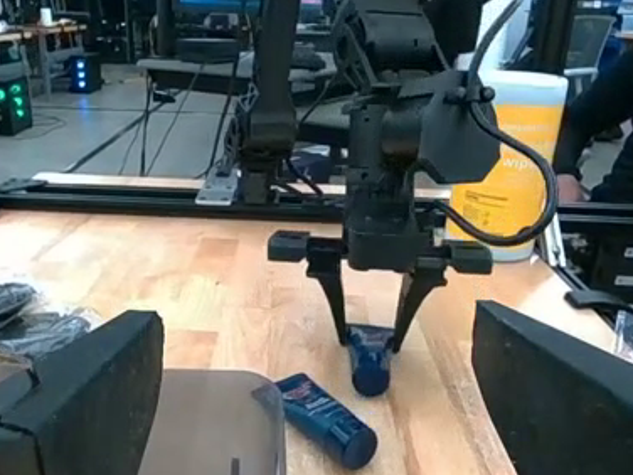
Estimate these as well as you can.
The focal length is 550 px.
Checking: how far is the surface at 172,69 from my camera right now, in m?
Around 1.266 meters.
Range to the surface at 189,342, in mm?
Around 468 millimeters.
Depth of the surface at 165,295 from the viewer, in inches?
Around 21.2 inches.
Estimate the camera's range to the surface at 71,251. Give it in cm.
Around 61.4 centimeters.
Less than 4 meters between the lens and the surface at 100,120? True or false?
False.
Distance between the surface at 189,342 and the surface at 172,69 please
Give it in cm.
Around 96.6 centimeters.
